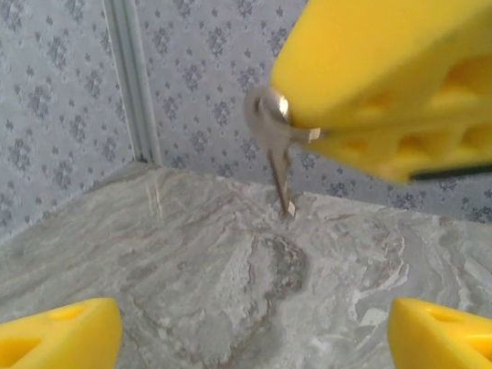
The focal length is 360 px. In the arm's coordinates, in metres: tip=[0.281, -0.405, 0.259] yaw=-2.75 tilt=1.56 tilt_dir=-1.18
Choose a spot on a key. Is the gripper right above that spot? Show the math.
Key: at (279, 162)
Where the gripper would land: (253, 318)
Error right in the picture ≈ 0.007 m
Error up in the picture ≈ 0.002 m
Picture right, in the arm's axes = (cos(yaw), sin(yaw)) = (cos(-2.75), sin(-2.75)) = (-0.924, -0.382)
Picture up, in the arm's axes = (-sin(yaw), cos(yaw)) = (0.382, -0.924)
Move = error right × picture right + error up × picture up = 0.007 × (-0.924, -0.382) + 0.002 × (0.382, -0.924) = (-0.006, -0.005) m
Goal = tip + move = (0.281, -0.405) + (-0.006, -0.005) = (0.275, -0.410) m
Length of the move = √((-0.006)² + (-0.005)²) = 0.008 m
Lined up (within 0.02 m)? 0.008 < 0.02, so yes
